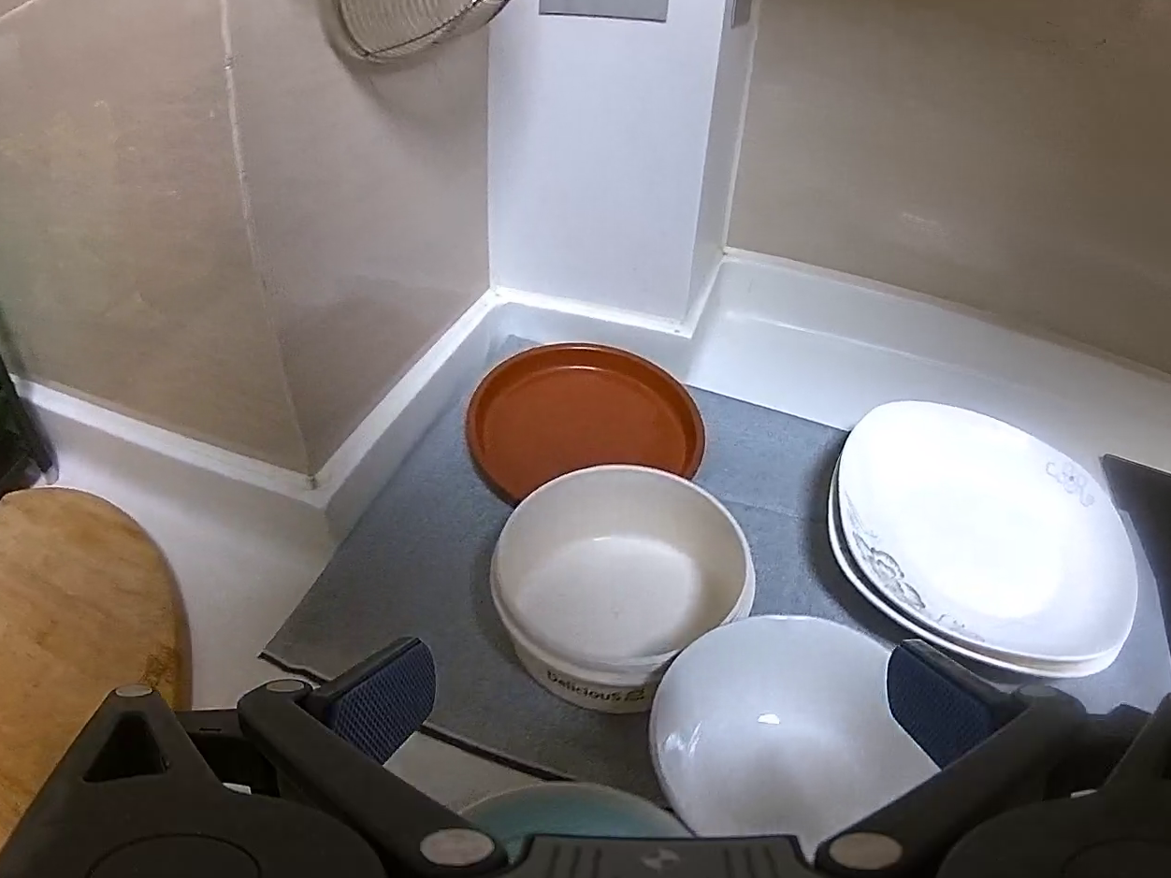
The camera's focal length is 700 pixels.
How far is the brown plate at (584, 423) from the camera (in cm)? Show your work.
True span ≈ 15.0 cm
Opposite edges: (465, 433), (694, 401)
Span in pixels = √((694 − 465)² + (433 − 401)²) = 231 px
Depth = focal length × true span / span in pixels = 700 × 15.0 / 231 = 45.5 cm
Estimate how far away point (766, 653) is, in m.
0.287
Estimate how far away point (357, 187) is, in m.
0.294
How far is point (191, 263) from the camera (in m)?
0.250
